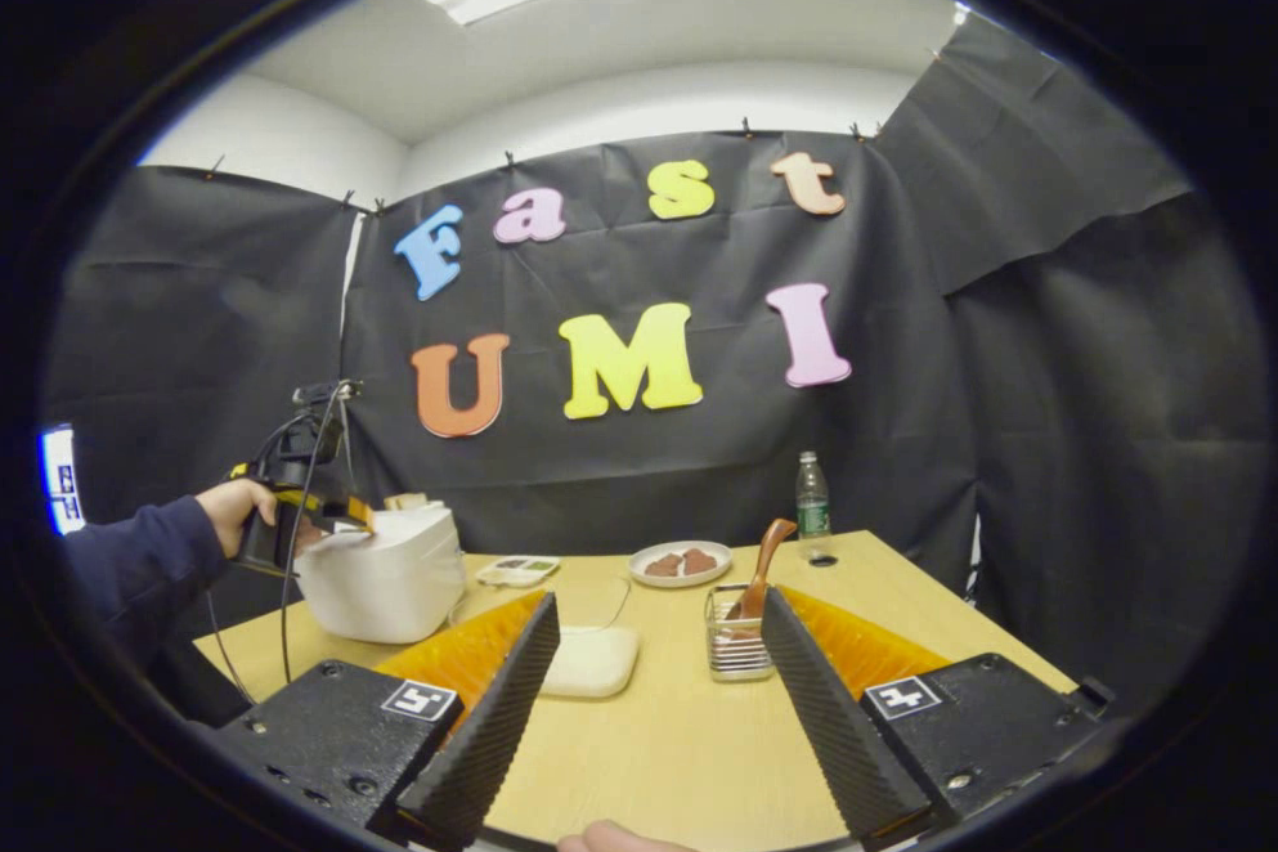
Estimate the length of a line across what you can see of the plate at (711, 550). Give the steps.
Real span ~ 19.4 cm
Edge pixels: (629, 564), (730, 564)
Span in pixels = 730 - 629 = 101 px
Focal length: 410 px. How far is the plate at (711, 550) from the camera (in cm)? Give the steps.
Depth = focal length * real span / span in pixels = 410 * 19.4 / 101 = 78.8 cm
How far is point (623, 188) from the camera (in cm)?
99.6
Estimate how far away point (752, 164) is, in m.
0.95
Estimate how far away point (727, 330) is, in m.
0.98
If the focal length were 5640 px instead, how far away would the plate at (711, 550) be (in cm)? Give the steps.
Depth = focal length * real span / span in pixels = 5640 * 19.4 / 101 = 1083.3 cm
